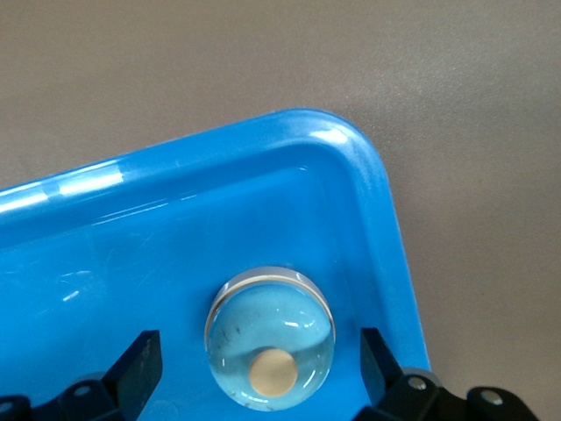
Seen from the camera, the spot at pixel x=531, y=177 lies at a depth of 17 centimetres.
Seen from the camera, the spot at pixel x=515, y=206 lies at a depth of 17 centimetres.
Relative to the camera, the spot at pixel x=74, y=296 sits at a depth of 17 centimetres.
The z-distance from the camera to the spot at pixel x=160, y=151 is 13 centimetres.
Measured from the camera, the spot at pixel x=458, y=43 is 16 centimetres away.
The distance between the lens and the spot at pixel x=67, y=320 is 17 centimetres.
